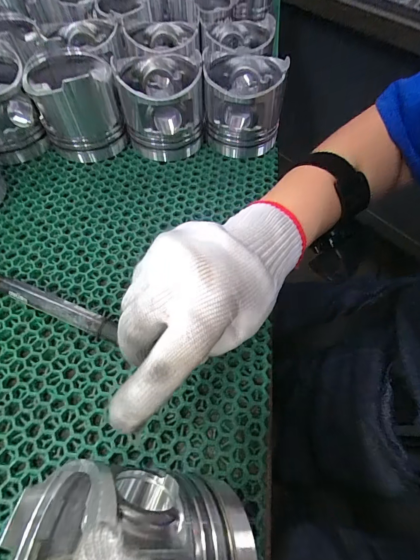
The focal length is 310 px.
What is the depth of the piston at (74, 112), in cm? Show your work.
Edge pixels: (60, 48), (87, 163)
Actual size ≈ 13.5 cm
Apparent size = √((87 − 60)² + (163 − 48)²) = 118 px
Distance from the camera = focal length × actual size ÷ apparent size = 310 × 13.5 ÷ 118 = 35.5 cm
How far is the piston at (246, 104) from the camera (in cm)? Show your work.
Edge pixels: (246, 53), (246, 158)
Actual size ≈ 12.4 cm
Apparent size = 158 − 53 = 105 px
Distance from the camera = focal length × actual size ÷ apparent size = 310 × 12.4 ÷ 105 = 36.6 cm
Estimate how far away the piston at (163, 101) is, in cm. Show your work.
Edge pixels: (158, 54), (158, 162)
Actual size ≈ 12.5 cm
Apparent size = 162 − 54 = 108 px
Distance from the camera = focal length × actual size ÷ apparent size = 310 × 12.5 ÷ 108 = 35.9 cm
